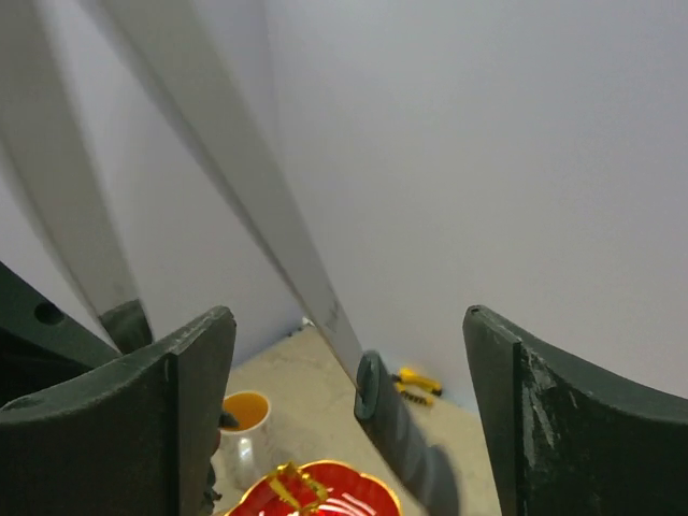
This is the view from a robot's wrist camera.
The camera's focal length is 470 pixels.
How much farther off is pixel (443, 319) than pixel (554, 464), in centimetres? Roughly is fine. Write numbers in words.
seventy-three centimetres
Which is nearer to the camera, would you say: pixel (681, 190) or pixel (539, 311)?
pixel (681, 190)
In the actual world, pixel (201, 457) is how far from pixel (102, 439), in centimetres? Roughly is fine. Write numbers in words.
five centimetres
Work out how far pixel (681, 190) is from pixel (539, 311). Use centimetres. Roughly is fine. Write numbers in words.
twenty-five centimetres
